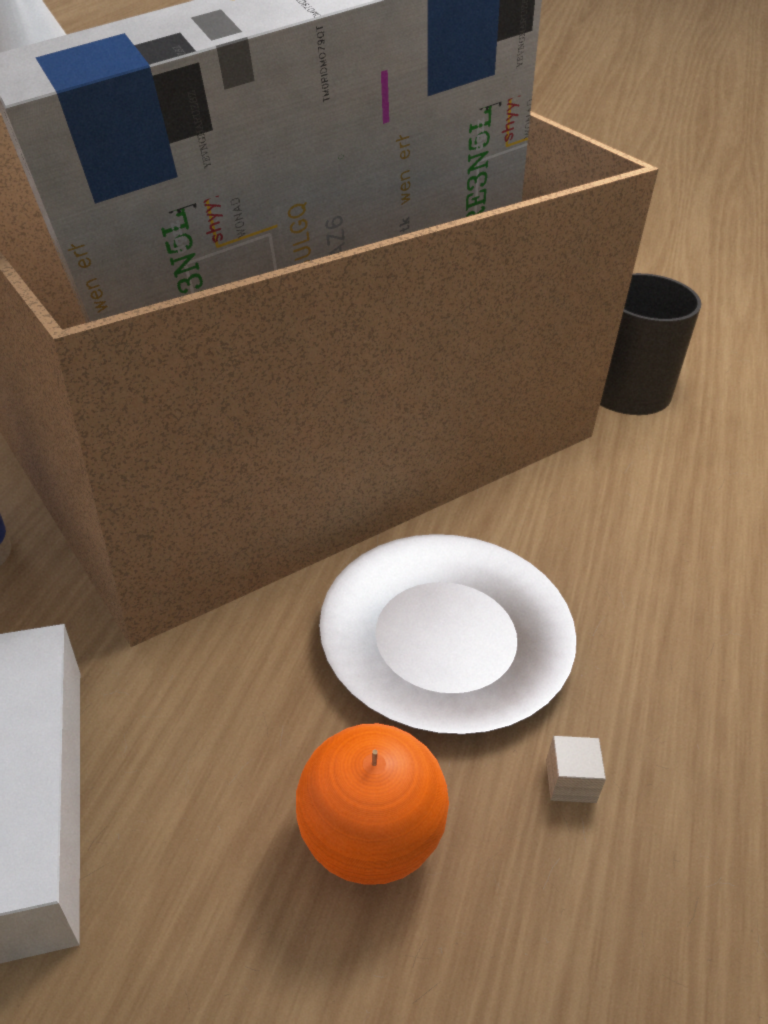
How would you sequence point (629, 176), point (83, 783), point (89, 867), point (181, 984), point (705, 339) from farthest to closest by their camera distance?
point (705, 339) > point (629, 176) > point (83, 783) > point (89, 867) > point (181, 984)

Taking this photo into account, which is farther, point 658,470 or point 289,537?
point 658,470

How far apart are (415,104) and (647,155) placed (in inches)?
32.15

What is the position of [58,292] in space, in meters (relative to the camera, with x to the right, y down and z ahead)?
(-0.258, -0.174, 0.694)

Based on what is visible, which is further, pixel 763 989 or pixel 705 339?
pixel 705 339

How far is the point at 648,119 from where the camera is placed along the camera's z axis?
1295 mm

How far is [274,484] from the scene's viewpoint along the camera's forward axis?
533 millimetres

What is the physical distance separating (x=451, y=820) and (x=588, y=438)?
0.362 metres

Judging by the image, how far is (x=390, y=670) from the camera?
1.744 ft

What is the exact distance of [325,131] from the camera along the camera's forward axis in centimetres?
47.6

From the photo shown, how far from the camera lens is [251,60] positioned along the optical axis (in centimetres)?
42.9

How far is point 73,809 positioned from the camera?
445 mm

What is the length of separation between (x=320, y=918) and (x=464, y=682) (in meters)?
0.160

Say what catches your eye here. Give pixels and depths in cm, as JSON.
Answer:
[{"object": "mug", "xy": [650, 345], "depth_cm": 69.8}]

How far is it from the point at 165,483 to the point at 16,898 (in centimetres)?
21.3

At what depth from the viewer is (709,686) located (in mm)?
538

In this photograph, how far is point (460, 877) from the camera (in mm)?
444

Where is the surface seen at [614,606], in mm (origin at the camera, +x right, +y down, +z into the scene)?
(153, 63, 583)
